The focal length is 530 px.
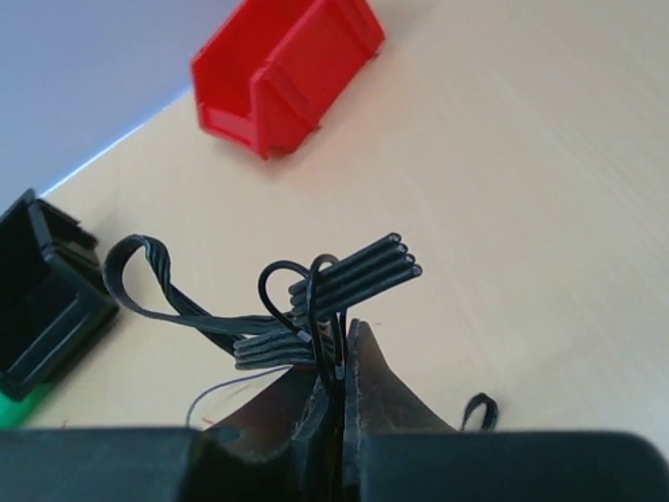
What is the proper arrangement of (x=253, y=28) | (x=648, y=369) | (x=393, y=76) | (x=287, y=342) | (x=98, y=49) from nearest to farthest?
(x=287, y=342)
(x=648, y=369)
(x=393, y=76)
(x=253, y=28)
(x=98, y=49)

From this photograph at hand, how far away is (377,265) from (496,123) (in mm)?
311

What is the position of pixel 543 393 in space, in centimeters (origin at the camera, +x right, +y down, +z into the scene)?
(11.0, 7.5, 27.1)

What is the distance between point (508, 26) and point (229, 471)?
18.14 inches

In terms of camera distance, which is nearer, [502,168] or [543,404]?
[543,404]

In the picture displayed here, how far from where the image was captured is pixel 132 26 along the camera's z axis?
61.1cm

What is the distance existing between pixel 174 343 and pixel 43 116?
39.5 centimetres

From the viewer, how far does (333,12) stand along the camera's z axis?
0.452m

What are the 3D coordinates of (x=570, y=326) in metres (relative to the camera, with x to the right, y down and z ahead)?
(0.129, 0.041, 0.282)

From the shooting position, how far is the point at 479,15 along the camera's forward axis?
45.3cm

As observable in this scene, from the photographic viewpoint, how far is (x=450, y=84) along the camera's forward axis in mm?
429

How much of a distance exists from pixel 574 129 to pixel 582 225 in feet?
0.248

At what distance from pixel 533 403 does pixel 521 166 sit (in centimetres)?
16.0

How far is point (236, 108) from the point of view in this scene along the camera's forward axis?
54.5 cm

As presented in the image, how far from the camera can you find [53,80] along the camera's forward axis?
63.6cm

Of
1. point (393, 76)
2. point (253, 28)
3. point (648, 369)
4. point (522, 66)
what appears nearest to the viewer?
point (648, 369)

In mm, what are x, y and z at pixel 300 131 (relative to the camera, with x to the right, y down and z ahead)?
(-29, -107, 481)

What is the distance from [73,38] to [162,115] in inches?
4.75

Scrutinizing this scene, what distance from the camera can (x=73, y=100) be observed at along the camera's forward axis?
658 mm

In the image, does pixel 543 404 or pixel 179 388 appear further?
pixel 179 388

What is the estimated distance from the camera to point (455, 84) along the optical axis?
42.5cm

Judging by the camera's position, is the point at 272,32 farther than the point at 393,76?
Yes

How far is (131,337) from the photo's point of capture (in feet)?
1.568
